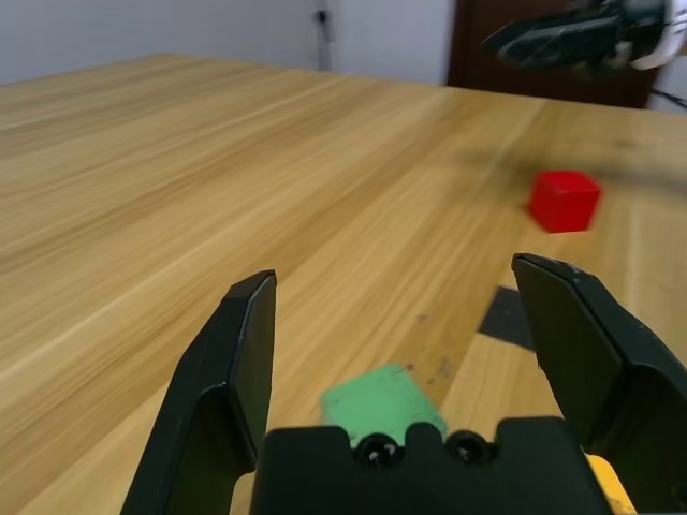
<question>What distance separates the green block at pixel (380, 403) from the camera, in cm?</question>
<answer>21.2 cm</answer>
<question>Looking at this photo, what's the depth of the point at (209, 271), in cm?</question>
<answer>30.0 cm</answer>
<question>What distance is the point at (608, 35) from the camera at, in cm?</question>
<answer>29.3 cm</answer>
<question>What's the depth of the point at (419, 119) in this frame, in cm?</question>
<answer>60.2 cm</answer>
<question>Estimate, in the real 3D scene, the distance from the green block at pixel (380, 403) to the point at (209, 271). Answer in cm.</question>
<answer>15.7 cm</answer>
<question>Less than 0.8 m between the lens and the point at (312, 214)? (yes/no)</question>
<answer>Yes</answer>
